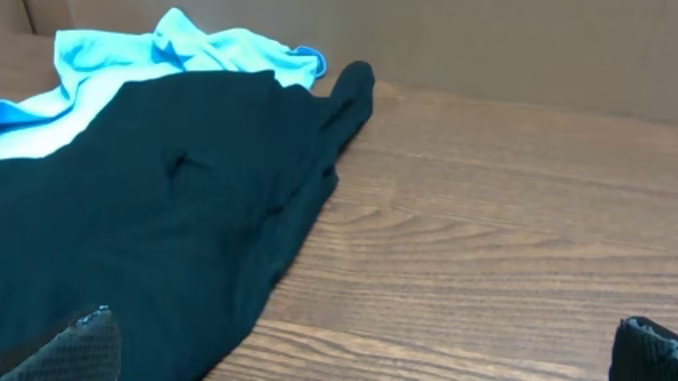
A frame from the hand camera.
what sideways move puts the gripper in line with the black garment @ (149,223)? left 5.3 inches
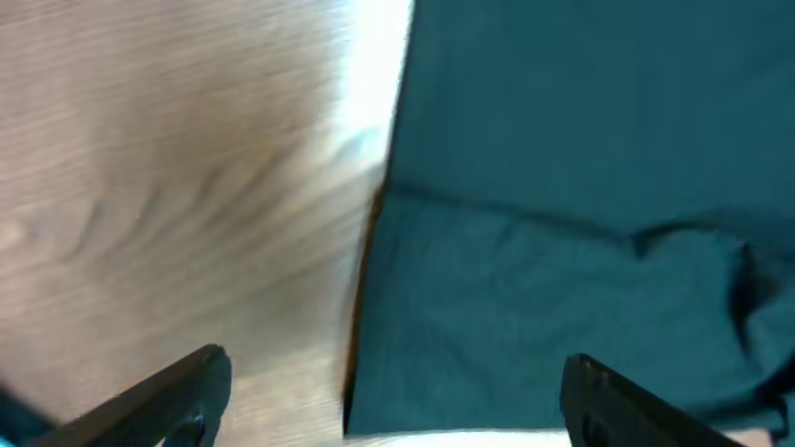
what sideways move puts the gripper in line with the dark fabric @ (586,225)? right 4.5 inches
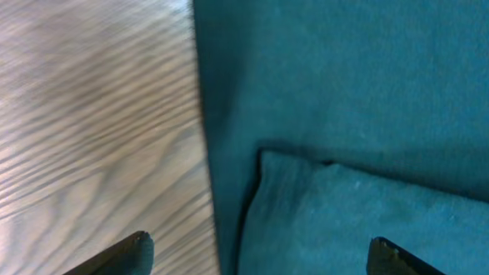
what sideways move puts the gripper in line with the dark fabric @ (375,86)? right 2.6 inches
